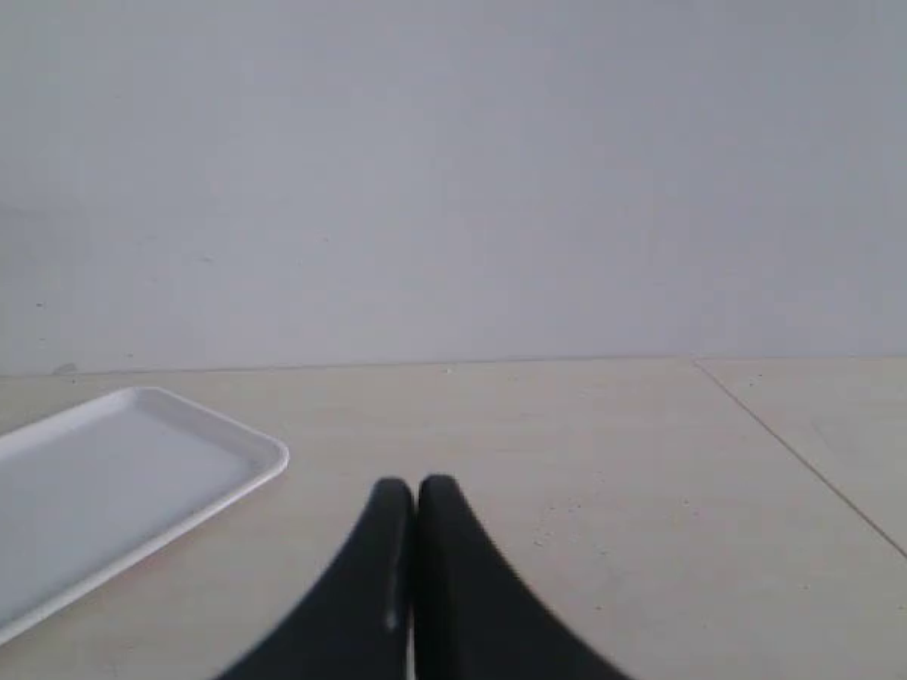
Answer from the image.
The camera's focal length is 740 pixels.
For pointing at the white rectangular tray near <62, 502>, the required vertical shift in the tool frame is down.
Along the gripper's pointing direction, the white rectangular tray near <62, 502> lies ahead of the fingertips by 32.3 cm.
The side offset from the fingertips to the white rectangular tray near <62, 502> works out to 22.9 cm left.
